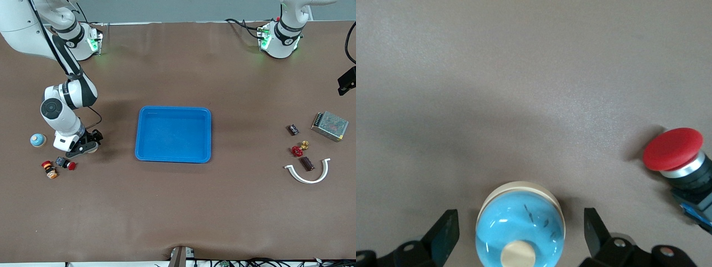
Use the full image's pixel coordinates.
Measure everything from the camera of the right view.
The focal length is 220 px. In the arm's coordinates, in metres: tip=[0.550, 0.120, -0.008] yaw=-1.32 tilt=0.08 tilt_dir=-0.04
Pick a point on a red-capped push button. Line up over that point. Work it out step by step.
Red-capped push button: pixel (673, 149)
Spot straight below the gripper: (521, 212)
Gap right in the image ≈ 0.099 m
Gap up in the image ≈ 0.050 m
Image right, in the arm's axes = (cos(yaw), sin(yaw)) = (cos(-1.32), sin(-1.32)) = (0.248, -0.969)
Image up, in the arm's axes = (-sin(yaw), cos(yaw)) = (0.969, 0.248)
Move = gap right · image right + gap up · image up = 0.099 · (0.248, -0.969) + 0.050 · (0.969, 0.248) = (0.073, -0.084) m
Goal = tip + move = (0.550, 0.120) + (0.073, -0.084) = (0.623, 0.036) m
Length of the move = √(0.073² + (-0.084)²) = 0.111 m
Already lined up (within 0.02 m)? 0.111 ≥ 0.02, so no
